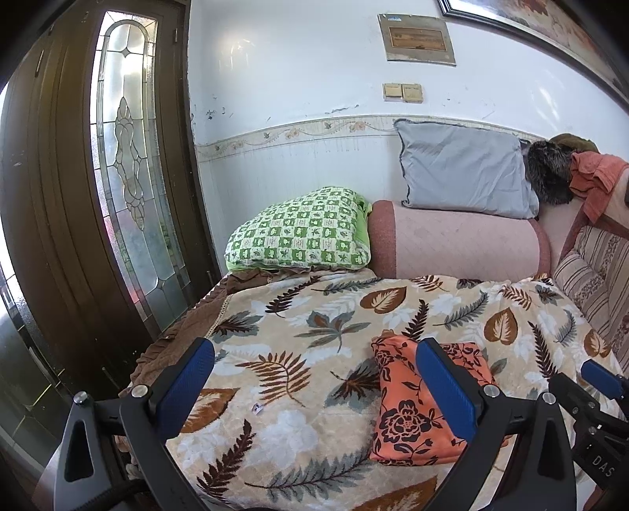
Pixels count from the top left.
[INFO] the green-and-white patterned pillow at (319, 228) overall length: 490 millimeters
[INFO] the cream leaf-patterned blanket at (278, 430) observed depth: 332 millimeters
[INFO] depth at the green-and-white patterned pillow at (319, 228): 786 millimeters
[INFO] depth to the grey pillow at (453, 167): 757 millimeters
